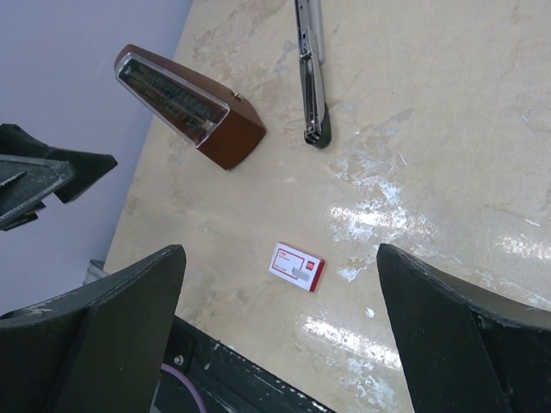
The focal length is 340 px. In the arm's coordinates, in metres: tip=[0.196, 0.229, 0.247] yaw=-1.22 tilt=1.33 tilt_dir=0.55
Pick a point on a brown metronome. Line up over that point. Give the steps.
Brown metronome: pixel (217, 120)
Where the gripper would land: (432, 302)
Gap right in the image ~ -0.220 m
Gap up in the image ~ 0.252 m
Image right, in the arm's axes = (cos(yaw), sin(yaw)) = (cos(-1.22), sin(-1.22)) = (0.344, -0.939)
Image up, in the arm's axes = (-sin(yaw), cos(yaw)) = (0.939, 0.344)
Move = gap right * image right + gap up * image up = -0.220 * (0.344, -0.939) + 0.252 * (0.939, 0.344) = (0.161, 0.293) m
New position = tip + move = (0.196, 0.229) + (0.161, 0.293) = (0.357, 0.522) m
Distance to move = sqrt(0.161**2 + 0.293**2) = 0.334 m
Lined up to begin with (within 0.02 m)? 0.334 >= 0.02, so no
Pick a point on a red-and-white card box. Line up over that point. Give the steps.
Red-and-white card box: pixel (301, 268)
Where the gripper would land: (432, 302)
Gap right in the image ~ -0.137 m
Gap up in the image ~ 0.047 m
Image right, in the arm's axes = (cos(yaw), sin(yaw)) = (cos(-1.22), sin(-1.22)) = (0.344, -0.939)
Image up, in the arm's axes = (-sin(yaw), cos(yaw)) = (0.939, 0.344)
Move = gap right * image right + gap up * image up = -0.137 * (0.344, -0.939) + 0.047 * (0.939, 0.344) = (-0.003, 0.145) m
New position = tip + move = (0.196, 0.229) + (-0.003, 0.145) = (0.193, 0.374) m
Distance to move = sqrt((-0.003)**2 + 0.145**2) = 0.145 m
Lined up to begin with (within 0.02 m)? 0.145 >= 0.02, so no
